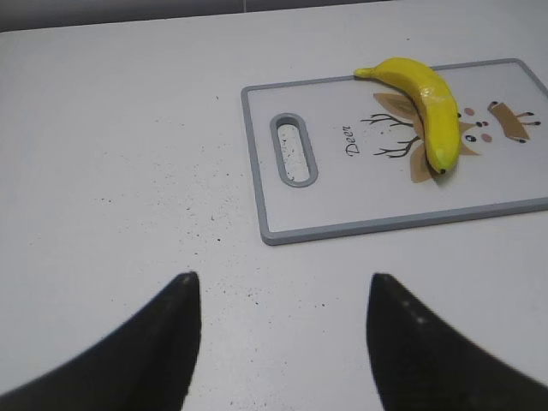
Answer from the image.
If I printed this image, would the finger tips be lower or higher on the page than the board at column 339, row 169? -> Lower.
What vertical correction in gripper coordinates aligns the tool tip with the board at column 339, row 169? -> 5.2 centimetres down.
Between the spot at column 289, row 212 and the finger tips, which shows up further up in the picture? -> The spot at column 289, row 212.
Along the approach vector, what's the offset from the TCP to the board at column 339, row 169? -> 30.4 centimetres.
